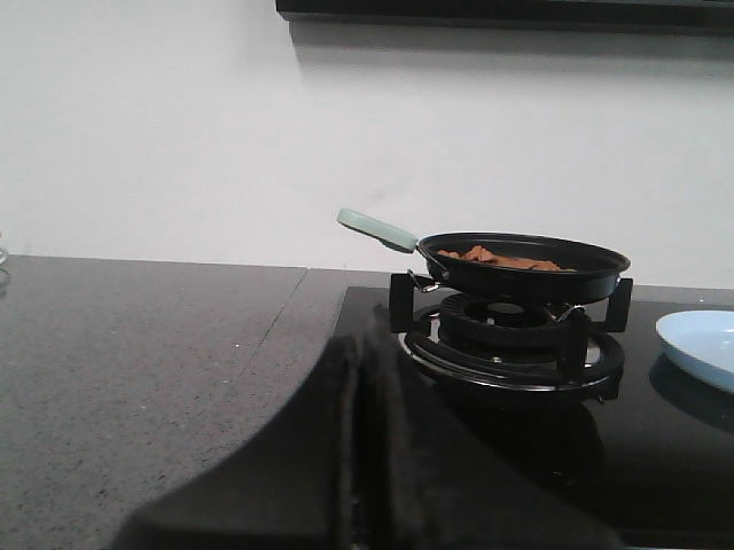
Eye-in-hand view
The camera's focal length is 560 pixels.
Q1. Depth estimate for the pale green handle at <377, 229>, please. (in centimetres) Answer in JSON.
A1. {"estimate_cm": 40.2}

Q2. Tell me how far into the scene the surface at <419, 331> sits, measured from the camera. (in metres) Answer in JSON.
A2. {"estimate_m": 0.464}

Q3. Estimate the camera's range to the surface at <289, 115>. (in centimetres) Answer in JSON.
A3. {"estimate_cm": 71.9}

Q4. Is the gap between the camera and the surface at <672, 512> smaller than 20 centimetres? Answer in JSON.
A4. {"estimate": false}

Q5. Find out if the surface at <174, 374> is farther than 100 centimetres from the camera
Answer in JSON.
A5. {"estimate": false}

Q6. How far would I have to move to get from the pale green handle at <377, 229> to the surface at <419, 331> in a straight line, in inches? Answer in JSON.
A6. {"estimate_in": 4.3}

